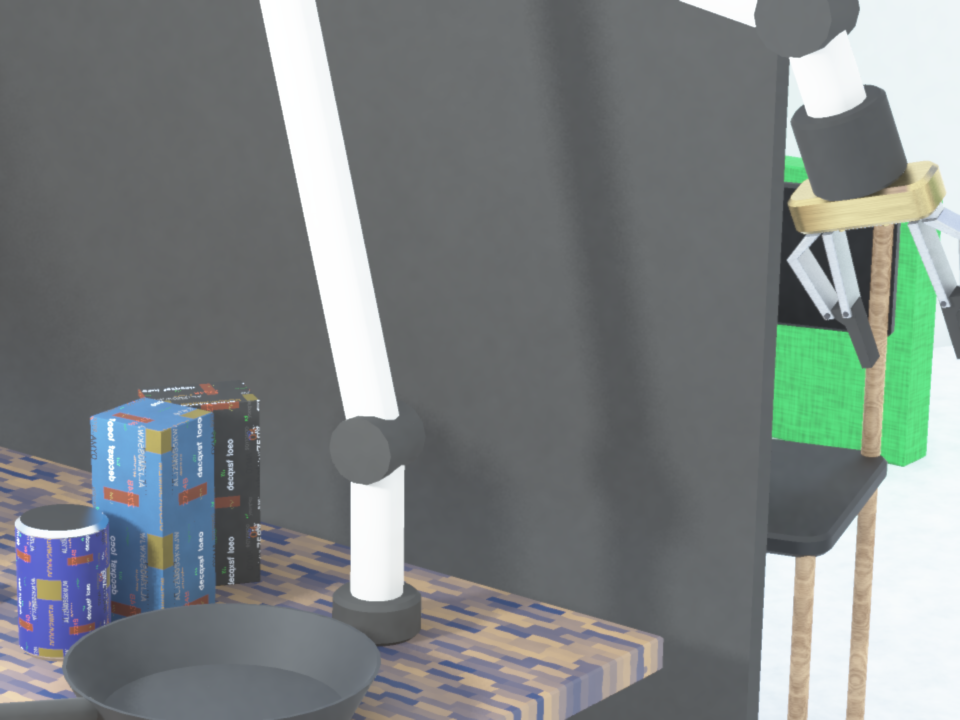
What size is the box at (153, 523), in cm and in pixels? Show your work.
Physical size ≈ 17.2 cm
Opposite edges: (152, 399), (154, 609)
Size in the image = sqrt((154 - 152)^2 + (609 - 399)^2) = 210 px
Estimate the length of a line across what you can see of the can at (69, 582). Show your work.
Physical size ≈ 7.2 cm
Opposite edges: (17, 584), (109, 581)
Size in the image = sqrt((109 - 17)^2 + (584 - 581)^2) = 92 px
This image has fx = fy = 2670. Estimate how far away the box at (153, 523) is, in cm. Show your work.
Depth = focal length * physical size / size in the image = 2670 * 17.2 / 210 = 218.7 cm
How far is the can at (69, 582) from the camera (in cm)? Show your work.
Depth = focal length * physical size / size in the image = 2670 * 7.2 / 92 = 209.0 cm
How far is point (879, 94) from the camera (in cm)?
184.8
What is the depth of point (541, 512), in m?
2.414
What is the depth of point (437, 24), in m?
2.371
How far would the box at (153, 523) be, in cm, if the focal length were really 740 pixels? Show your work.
Depth = focal length * physical size / size in the image = 740 * 17.2 / 210 = 60.6 cm
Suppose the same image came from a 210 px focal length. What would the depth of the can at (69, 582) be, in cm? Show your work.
Depth = focal length * physical size / size in the image = 210 * 7.2 / 92 = 16.4 cm
